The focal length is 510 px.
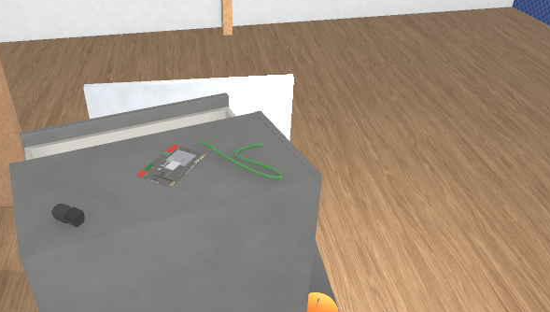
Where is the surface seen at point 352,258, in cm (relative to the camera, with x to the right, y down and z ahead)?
(30.6, 40.6, 202.0)

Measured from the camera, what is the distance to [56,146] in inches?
30.30

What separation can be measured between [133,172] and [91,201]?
73 millimetres

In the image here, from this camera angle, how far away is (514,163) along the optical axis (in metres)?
2.64

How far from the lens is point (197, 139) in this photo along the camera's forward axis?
28.65 inches

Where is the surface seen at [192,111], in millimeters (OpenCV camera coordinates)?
(-140, -75, 860)

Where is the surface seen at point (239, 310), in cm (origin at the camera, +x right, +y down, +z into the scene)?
(-5.2, 22.5, 72.9)

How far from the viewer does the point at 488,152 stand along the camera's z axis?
8.896 feet

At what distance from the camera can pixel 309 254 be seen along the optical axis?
733mm

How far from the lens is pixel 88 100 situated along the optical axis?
4.129 ft

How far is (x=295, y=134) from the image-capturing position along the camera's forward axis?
2.80 metres

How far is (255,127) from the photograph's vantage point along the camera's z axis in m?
0.76

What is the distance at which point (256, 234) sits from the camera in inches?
26.02
